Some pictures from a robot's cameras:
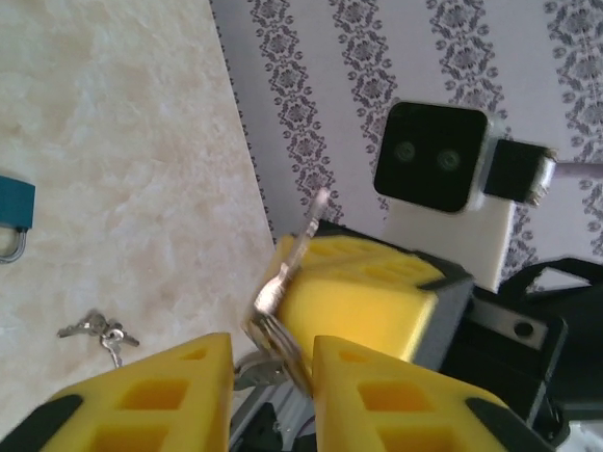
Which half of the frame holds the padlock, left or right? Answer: left
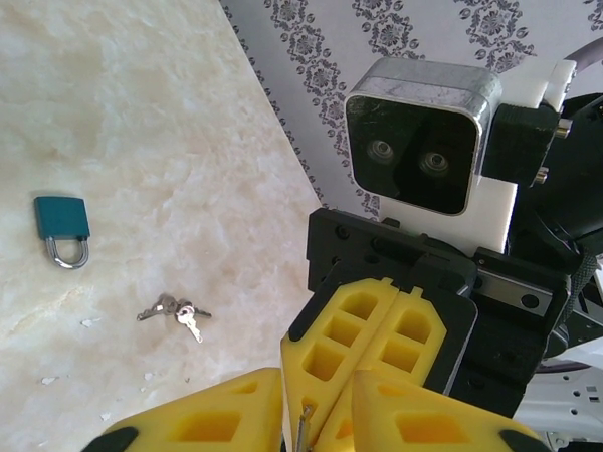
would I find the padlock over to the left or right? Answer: left
